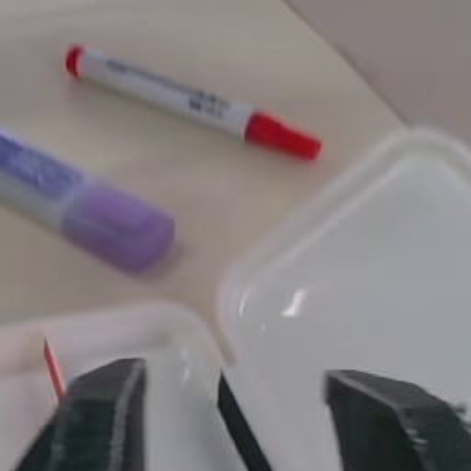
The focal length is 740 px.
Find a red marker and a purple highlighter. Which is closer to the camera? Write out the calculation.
Red marker: at (258, 127), depth ≈ 31.2 cm
Purple highlighter: at (100, 216), depth ≈ 26.3 cm
Compare the depths: 26.3 < 31.2
Answer: purple highlighter
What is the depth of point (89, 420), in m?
0.076
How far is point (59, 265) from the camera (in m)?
0.260
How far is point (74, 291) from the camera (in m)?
0.252
